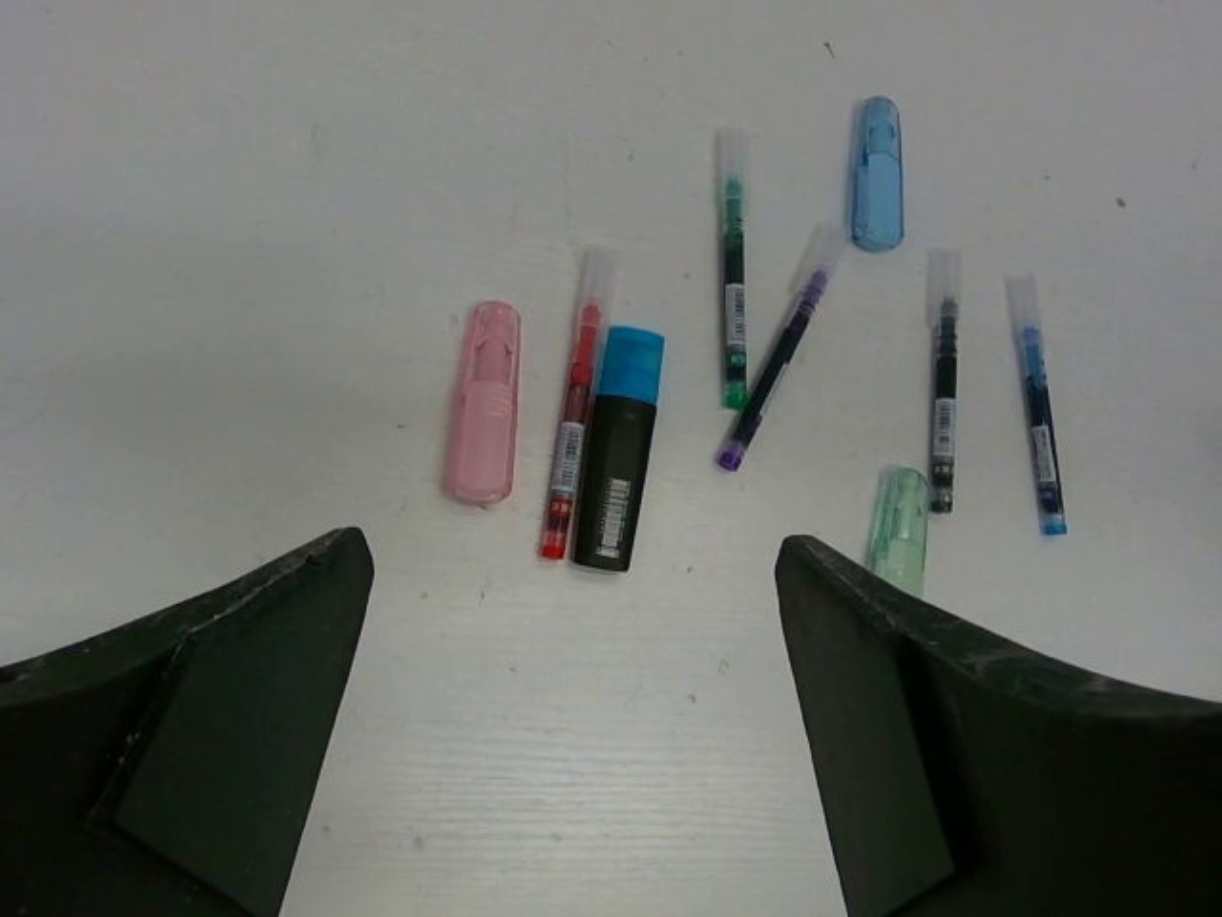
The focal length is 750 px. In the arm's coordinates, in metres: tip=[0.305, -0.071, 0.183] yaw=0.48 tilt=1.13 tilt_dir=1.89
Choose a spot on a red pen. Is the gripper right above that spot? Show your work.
Red pen: at (600, 258)
Spot straight below the gripper: (461, 590)
Offset right in the picture ≈ 0.056 m
Offset up in the picture ≈ 0.150 m
Picture right, in the arm's axes = (cos(yaw), sin(yaw)) = (cos(0.48), sin(0.48)) = (0.887, 0.462)
Picture up, in the arm's axes = (-sin(yaw), cos(yaw)) = (-0.462, 0.887)
Move = offset right × picture right + offset up × picture up = 0.056 × (0.887, 0.462) + 0.150 × (-0.462, 0.887) = (-0.020, 0.159) m
Goal = tip + move = (0.305, -0.071) + (-0.020, 0.159) = (0.285, 0.088) m
Distance to move = √((-0.020)² + 0.159²) = 0.160 m
Lined up (within 0.02 m)? 0.160 ≥ 0.02, so no
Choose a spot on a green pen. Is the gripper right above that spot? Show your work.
Green pen: at (732, 142)
Spot straight below the gripper: (461, 590)
Offset right in the picture ≈ 0.123 m
Offset up in the picture ≈ 0.223 m
Picture right, in the arm's axes = (cos(yaw), sin(yaw)) = (cos(0.48), sin(0.48)) = (0.887, 0.462)
Picture up, in the arm's axes = (-sin(yaw), cos(yaw)) = (-0.462, 0.887)
Move = offset right × picture right + offset up × picture up = 0.123 × (0.887, 0.462) + 0.223 × (-0.462, 0.887) = (0.006, 0.255) m
Goal = tip + move = (0.305, -0.071) + (0.006, 0.255) = (0.311, 0.184) m
Distance to move = √(0.006² + 0.255²) = 0.255 m
Lined up (within 0.02 m)? 0.255 ≥ 0.02, so no
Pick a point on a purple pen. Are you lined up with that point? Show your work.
Purple pen: at (825, 247)
Spot straight below the gripper: (461, 590)
Offset right in the picture ≈ 0.174 m
Offset up in the picture ≈ 0.174 m
Picture right, in the arm's axes = (cos(yaw), sin(yaw)) = (cos(0.48), sin(0.48)) = (0.887, 0.462)
Picture up, in the arm's axes = (-sin(yaw), cos(yaw)) = (-0.462, 0.887)
Move = offset right × picture right + offset up × picture up = 0.174 × (0.887, 0.462) + 0.174 × (-0.462, 0.887) = (0.074, 0.235) m
Goal = tip + move = (0.305, -0.071) + (0.074, 0.235) = (0.379, 0.164) m
Distance to move = √(0.074² + 0.235²) = 0.246 m
Lined up (within 0.02 m)? 0.246 ≥ 0.02, so no
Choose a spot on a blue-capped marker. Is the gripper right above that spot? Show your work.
Blue-capped marker: at (875, 157)
Spot straight below the gripper: (461, 590)
Offset right in the picture ≈ 0.198 m
Offset up in the picture ≈ 0.222 m
Picture right, in the arm's axes = (cos(yaw), sin(yaw)) = (cos(0.48), sin(0.48)) = (0.887, 0.462)
Picture up, in the arm's axes = (-sin(yaw), cos(yaw)) = (-0.462, 0.887)
Move = offset right × picture right + offset up × picture up = 0.198 × (0.887, 0.462) + 0.222 × (-0.462, 0.887) = (0.073, 0.288) m
Goal = tip + move = (0.305, -0.071) + (0.073, 0.288) = (0.378, 0.217) m
Distance to move = √(0.073² + 0.288²) = 0.297 m
Lined up (within 0.02 m)? 0.297 ≥ 0.02, so no
